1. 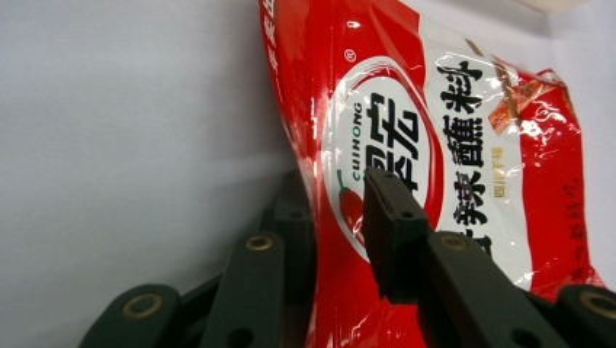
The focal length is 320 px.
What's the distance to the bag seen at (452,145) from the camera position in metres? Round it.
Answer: approximately 0.15 m
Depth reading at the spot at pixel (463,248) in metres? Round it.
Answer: approximately 0.07 m
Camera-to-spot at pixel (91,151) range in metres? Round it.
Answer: approximately 0.08 m
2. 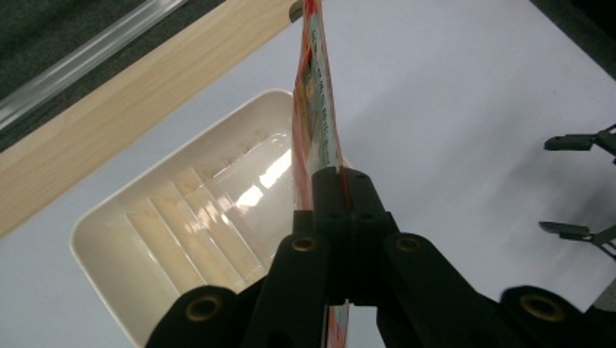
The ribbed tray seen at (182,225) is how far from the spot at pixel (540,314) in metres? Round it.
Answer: approximately 0.35 m
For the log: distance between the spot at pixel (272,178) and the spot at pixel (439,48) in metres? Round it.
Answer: approximately 0.27 m
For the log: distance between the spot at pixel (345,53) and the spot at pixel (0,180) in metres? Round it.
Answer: approximately 0.44 m
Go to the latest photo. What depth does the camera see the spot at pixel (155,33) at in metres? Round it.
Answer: approximately 1.11 m
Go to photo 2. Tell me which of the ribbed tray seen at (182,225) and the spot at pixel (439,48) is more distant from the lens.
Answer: the spot at pixel (439,48)
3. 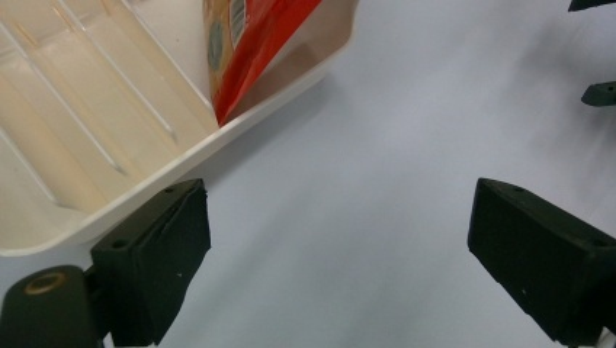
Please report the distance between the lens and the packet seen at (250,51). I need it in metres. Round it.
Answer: approximately 0.15 m
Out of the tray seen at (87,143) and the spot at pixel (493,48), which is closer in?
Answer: the tray seen at (87,143)
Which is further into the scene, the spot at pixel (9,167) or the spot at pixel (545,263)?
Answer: the spot at pixel (9,167)
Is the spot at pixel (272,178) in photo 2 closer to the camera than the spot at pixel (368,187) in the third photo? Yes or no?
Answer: no
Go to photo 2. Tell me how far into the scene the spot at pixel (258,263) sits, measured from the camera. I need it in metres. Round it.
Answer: approximately 0.35 m
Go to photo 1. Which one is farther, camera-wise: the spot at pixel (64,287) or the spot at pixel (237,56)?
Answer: the spot at pixel (237,56)
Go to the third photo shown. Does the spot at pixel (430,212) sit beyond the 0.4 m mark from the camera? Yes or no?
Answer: no
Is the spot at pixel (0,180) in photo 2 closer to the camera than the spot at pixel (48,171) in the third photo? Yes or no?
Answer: no
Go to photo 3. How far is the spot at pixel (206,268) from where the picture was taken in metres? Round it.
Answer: approximately 0.19 m
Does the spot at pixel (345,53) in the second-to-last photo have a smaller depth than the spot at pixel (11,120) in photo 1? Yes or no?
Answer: no
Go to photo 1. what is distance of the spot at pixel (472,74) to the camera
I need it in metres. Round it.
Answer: approximately 0.17 m
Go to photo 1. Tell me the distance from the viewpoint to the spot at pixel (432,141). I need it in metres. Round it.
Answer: approximately 0.14 m
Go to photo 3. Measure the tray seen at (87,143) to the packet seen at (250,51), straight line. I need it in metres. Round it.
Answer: approximately 0.12 m
